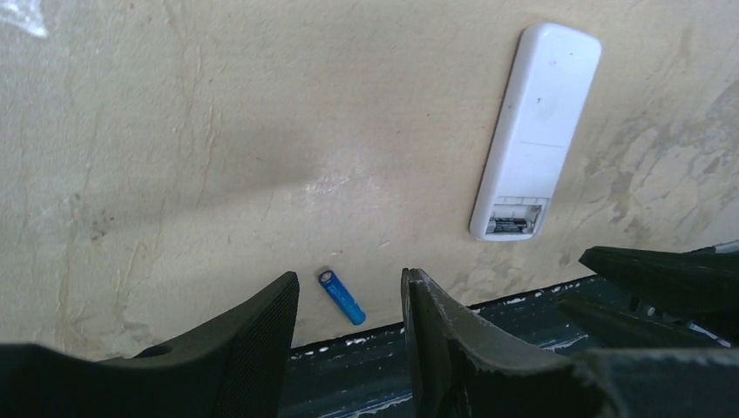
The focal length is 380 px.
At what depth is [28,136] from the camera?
0.468 feet

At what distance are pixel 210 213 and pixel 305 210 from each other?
47 millimetres

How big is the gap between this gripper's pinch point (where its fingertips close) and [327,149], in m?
0.074

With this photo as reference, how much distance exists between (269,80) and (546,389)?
16.5cm

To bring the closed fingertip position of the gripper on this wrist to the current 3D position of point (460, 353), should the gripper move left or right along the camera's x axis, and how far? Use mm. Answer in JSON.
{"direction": "right", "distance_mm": 24}

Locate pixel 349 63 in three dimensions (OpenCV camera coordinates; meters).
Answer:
(-0.012, -0.072, 0.181)

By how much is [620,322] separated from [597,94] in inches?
6.47

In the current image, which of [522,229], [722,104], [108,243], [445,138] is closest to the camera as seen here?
[108,243]

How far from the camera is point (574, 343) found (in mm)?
353

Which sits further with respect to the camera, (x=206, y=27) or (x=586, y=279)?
(x=586, y=279)

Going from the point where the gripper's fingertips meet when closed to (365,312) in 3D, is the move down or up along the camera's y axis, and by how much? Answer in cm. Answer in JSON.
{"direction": "down", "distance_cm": 4.1}

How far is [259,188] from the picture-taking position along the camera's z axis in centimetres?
18.7

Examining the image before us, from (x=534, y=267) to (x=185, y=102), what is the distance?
26.8 centimetres

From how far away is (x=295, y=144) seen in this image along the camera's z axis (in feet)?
0.609

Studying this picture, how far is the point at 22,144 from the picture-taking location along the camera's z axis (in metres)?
0.143

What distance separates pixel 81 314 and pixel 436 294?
0.561 feet

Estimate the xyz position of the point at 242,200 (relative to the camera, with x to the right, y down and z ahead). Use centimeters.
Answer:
(-6.6, -0.6, 18.5)

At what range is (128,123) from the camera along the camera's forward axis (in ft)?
0.505

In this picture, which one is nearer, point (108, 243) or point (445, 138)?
point (108, 243)

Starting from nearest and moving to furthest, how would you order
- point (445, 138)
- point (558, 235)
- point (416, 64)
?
point (416, 64)
point (445, 138)
point (558, 235)

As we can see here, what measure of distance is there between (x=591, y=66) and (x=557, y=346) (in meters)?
0.248

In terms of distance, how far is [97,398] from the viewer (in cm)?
4.1

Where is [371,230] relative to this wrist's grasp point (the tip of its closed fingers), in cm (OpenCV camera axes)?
(0.6, -1.4, 7.5)

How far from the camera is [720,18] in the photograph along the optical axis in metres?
0.276

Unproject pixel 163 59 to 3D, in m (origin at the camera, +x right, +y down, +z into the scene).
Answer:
(-0.086, -0.062, 0.151)

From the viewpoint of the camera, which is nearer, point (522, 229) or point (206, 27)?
point (206, 27)

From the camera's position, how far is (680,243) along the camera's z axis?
381 millimetres
